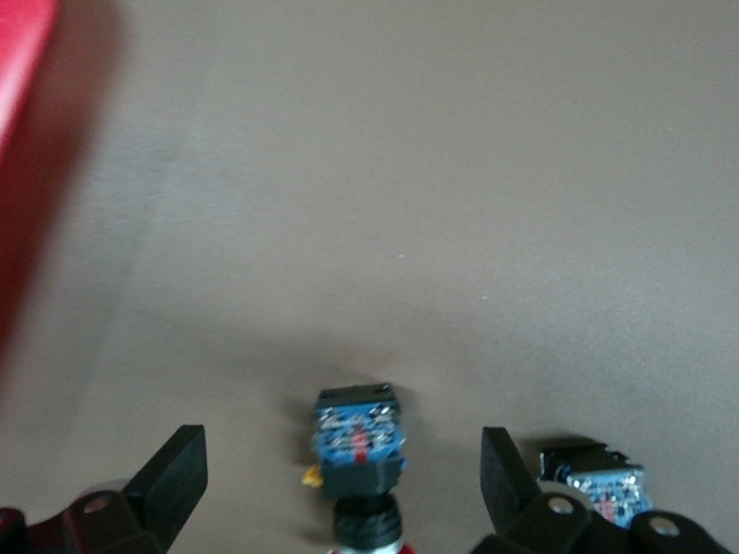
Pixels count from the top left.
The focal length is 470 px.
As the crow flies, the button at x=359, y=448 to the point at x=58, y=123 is 19 centimetres.
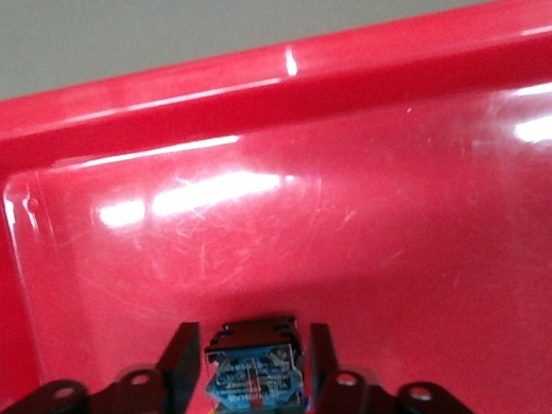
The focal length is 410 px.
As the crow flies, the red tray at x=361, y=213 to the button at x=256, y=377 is 7 centimetres.
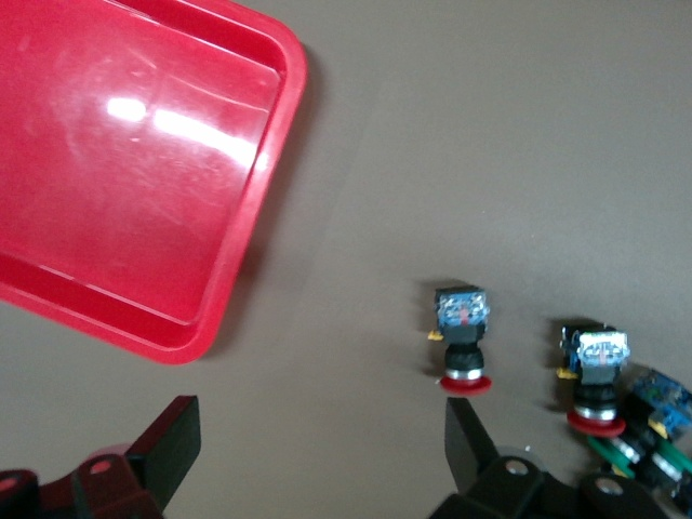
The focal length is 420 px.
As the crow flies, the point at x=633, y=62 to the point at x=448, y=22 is 14 centimetres.
